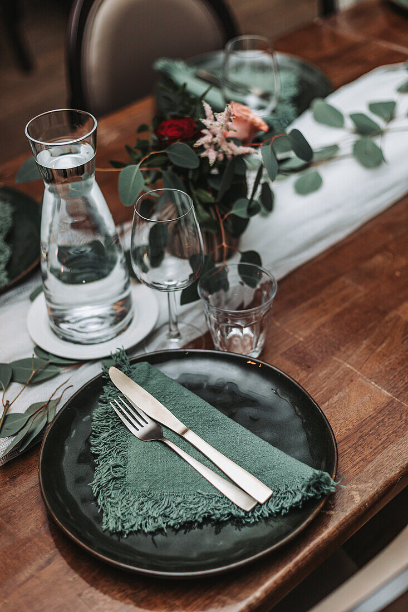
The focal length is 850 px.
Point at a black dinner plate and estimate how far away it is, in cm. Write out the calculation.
Position in the image: (205, 541)
Edge pixels: (50, 514), (323, 416)
Size in pixels = √((323 − 50)² + (514 − 416)²) = 290 px
Actual size ≈ 28.0 cm
Depth = focal length × actual size / size in pixels = 850 × 28.0 / 290 = 82.1 cm
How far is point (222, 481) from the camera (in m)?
0.796
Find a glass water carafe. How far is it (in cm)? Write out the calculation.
Position in the image: (77, 232)
Edge pixels: (59, 111), (93, 342)
Size in pixels = √((93 − 59)² + (342 − 111)²) = 233 px
Actual size ≈ 25.7 cm
Depth = focal length × actual size / size in pixels = 850 × 25.7 / 233 = 93.8 cm
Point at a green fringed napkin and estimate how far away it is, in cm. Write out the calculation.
Position in the image: (170, 478)
Edge pixels: (92, 448), (333, 490)
Size in pixels = √((333 − 92)² + (490 − 448)²) = 245 px
Actual size ≈ 23.1 cm
Depth = focal length × actual size / size in pixels = 850 × 23.1 / 245 = 80.1 cm
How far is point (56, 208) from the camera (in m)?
0.915
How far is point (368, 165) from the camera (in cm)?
121.8
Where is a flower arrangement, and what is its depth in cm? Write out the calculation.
Position in the image: (227, 160)
Edge pixels: (19, 182), (399, 129)
Size in pixels = √((399 − 19)² + (182 − 129)²) = 384 px
Actual size ≈ 45.4 cm
Depth = focal length × actual size / size in pixels = 850 × 45.4 / 384 = 100.5 cm
